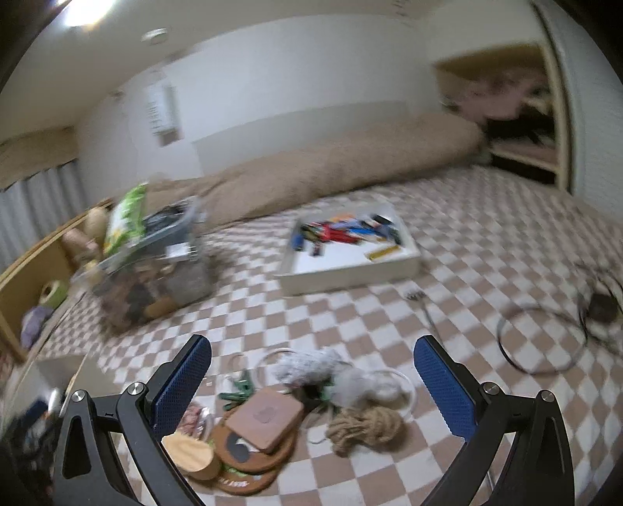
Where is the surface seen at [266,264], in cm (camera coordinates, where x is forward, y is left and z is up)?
(58.9, 11.8, 0.8)

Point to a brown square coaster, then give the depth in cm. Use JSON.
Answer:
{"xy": [267, 417], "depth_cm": 22.5}

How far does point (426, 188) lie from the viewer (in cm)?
78.8

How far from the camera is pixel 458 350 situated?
0.853ft

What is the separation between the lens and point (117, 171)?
965 millimetres

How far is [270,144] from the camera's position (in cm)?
107.8

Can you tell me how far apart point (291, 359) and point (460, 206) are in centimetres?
65.2

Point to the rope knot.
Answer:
[364,428]

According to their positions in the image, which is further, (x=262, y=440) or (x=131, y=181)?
(x=131, y=181)

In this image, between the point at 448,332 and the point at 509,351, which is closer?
the point at 509,351

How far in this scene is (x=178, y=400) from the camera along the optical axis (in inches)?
2.77

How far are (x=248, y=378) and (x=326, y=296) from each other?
20.3 centimetres

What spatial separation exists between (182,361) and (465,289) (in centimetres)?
40.8

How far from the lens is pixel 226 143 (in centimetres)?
104.1

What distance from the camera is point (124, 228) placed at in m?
0.373

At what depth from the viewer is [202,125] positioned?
0.969m

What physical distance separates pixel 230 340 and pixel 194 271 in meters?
0.212

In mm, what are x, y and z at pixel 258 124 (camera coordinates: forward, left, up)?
(1021, 273, 710)

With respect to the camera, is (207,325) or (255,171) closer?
(207,325)
